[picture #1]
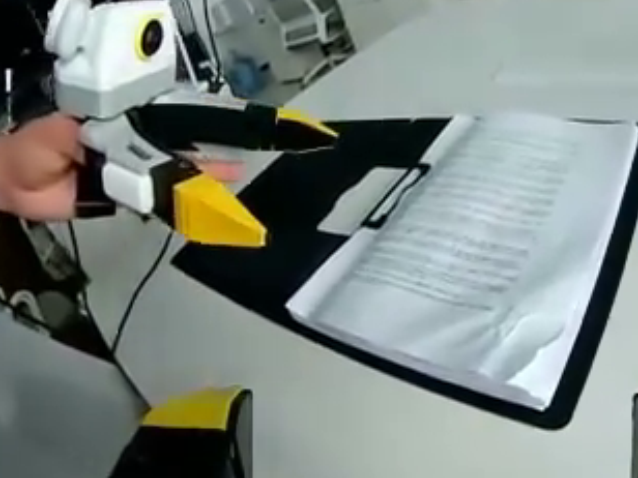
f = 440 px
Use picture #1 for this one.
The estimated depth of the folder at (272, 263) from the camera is 43.6 centimetres.
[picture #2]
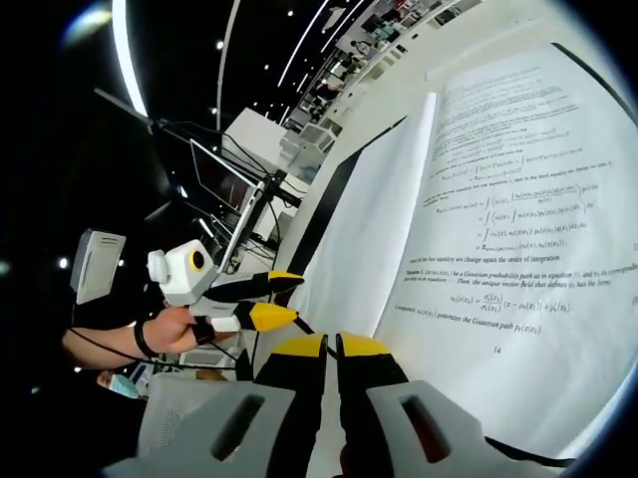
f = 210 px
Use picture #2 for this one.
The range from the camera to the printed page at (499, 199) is 8.0 centimetres.
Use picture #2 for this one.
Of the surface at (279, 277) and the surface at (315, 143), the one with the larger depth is the surface at (315, 143).
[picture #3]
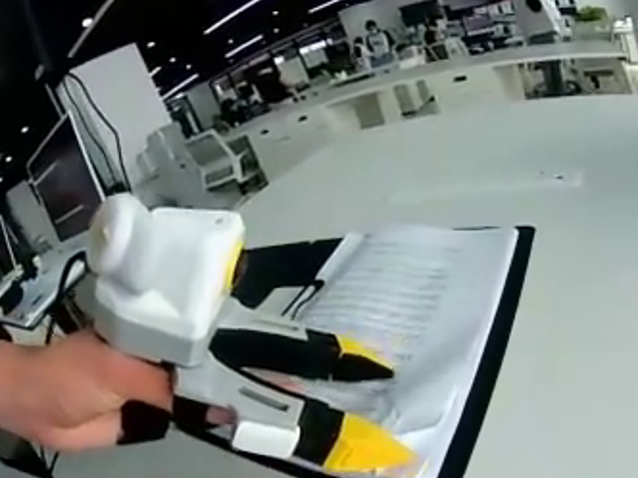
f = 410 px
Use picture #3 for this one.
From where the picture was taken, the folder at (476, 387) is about 24.5 centimetres away.
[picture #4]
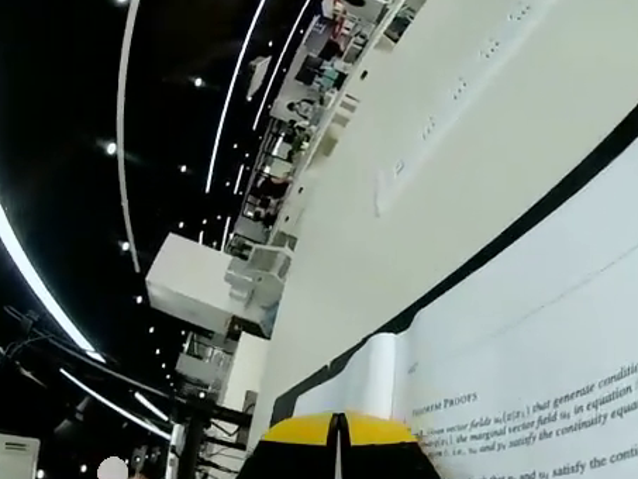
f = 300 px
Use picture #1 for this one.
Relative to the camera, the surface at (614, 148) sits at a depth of 32.1 centimetres.
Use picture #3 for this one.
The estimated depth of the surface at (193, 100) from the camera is 525.1 centimetres.
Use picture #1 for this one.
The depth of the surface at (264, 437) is 28.3 centimetres.
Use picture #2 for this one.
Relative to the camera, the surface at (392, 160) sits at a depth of 22.1 centimetres.
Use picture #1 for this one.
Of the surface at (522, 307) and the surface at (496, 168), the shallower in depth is the surface at (522, 307).
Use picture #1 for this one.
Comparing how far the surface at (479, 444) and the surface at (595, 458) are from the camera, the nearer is the surface at (595, 458).
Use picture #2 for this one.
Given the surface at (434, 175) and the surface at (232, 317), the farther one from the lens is the surface at (232, 317).
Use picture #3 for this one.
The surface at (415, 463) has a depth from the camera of 20.2 centimetres.
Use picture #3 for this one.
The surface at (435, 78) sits 230.9 centimetres from the camera.
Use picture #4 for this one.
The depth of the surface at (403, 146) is 26.2 centimetres.
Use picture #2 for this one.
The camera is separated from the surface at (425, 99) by 19.7 centimetres.
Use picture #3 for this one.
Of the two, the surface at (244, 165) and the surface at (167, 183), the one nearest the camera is the surface at (244, 165).
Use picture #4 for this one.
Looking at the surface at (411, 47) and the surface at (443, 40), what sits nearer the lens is the surface at (443, 40).
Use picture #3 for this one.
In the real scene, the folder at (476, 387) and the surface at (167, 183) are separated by 424.7 centimetres, point to point.
